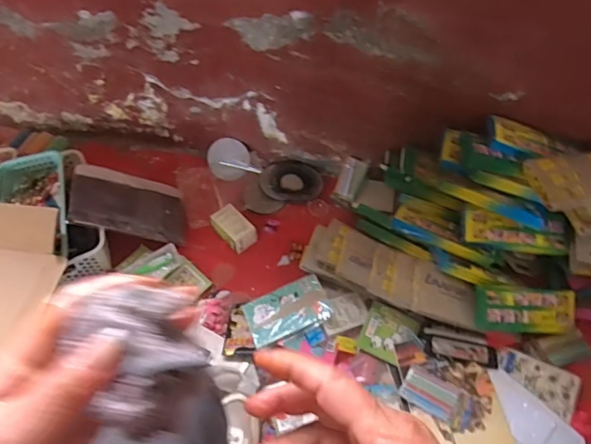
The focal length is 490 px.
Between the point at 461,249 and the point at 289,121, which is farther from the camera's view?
the point at 289,121

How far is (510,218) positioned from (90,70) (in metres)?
0.85

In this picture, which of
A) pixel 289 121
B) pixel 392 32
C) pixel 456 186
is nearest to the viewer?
pixel 392 32

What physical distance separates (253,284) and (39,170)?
1.691ft

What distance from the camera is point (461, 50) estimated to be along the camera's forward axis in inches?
30.90

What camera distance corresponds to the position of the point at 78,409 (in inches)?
8.30

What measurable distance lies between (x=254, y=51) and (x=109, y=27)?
0.901ft

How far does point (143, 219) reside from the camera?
38.13 inches

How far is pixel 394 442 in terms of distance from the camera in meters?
0.22

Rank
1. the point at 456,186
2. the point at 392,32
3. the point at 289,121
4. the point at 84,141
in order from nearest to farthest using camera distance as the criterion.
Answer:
the point at 392,32 → the point at 456,186 → the point at 289,121 → the point at 84,141

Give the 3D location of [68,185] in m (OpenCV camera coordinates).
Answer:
(-0.434, -0.070, 0.929)

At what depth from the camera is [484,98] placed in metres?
0.85

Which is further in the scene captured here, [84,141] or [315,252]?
[84,141]

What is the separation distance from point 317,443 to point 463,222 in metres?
0.66

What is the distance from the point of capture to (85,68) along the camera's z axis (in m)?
0.98

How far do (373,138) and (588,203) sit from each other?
1.324 ft

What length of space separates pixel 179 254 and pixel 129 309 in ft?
2.41

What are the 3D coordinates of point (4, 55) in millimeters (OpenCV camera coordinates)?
(-597, -342, 998)

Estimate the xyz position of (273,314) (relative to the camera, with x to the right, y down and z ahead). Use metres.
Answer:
(-0.039, 0.160, 0.847)

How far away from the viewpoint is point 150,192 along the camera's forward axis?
39.63 inches

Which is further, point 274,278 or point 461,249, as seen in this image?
point 274,278

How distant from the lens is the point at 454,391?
0.78m

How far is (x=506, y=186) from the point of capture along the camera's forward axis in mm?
811
